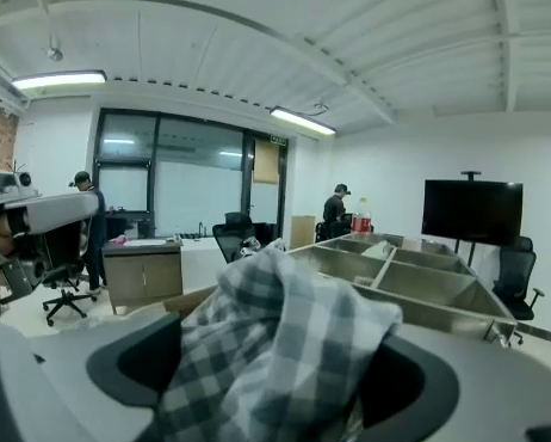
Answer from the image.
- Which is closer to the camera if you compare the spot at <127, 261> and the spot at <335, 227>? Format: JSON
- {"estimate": "spot at <127, 261>"}
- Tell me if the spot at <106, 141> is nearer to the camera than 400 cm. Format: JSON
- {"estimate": true}
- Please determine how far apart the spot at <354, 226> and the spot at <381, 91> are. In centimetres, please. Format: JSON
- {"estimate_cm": 260}
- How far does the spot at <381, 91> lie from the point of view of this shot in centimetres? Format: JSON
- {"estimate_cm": 208}
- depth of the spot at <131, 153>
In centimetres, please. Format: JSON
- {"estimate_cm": 233}
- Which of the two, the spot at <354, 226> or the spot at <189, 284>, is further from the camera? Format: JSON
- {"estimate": "spot at <189, 284>"}
